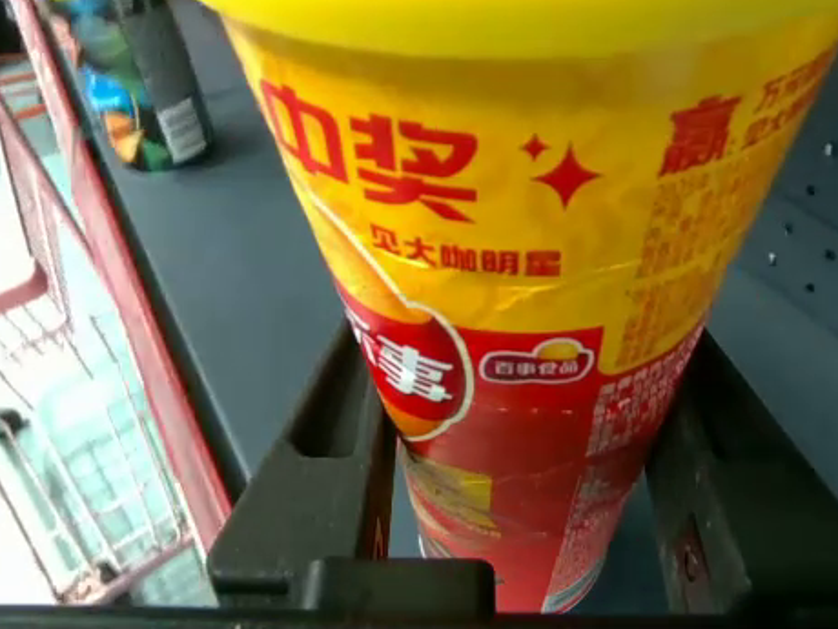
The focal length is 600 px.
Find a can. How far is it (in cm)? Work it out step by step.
Position in the image: (110, 11)
Endpoints: (77, 80), (183, 41)
Span in pixels = √((183 − 77)² + (80 − 41)²) = 113 px
Real span ≈ 6.5 cm
Depth = focal length × real span ÷ span in pixels = 600 × 6.5 ÷ 113 = 34.5 cm
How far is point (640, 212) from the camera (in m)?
0.054
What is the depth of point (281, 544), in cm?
7.3
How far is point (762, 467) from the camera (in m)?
0.082
